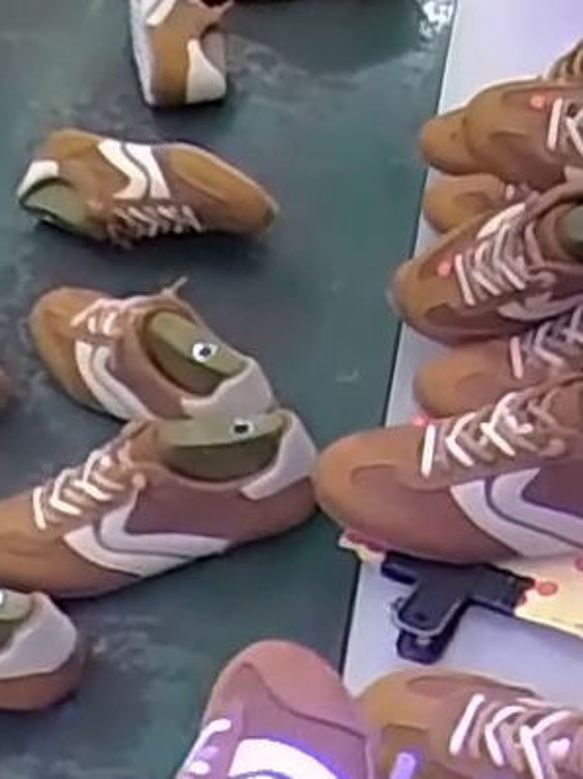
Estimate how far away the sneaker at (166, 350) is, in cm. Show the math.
Edges: (48, 371), (257, 361)
Physical size across the line of sight ≈ 16.0 cm
Size in the image = √((257 - 48)² + (371 - 361)²) = 209 px
Focal length ≈ 1200 px
Depth = focal length × physical size / size in the image = 1200 × 16.0 / 209 = 91.9 cm
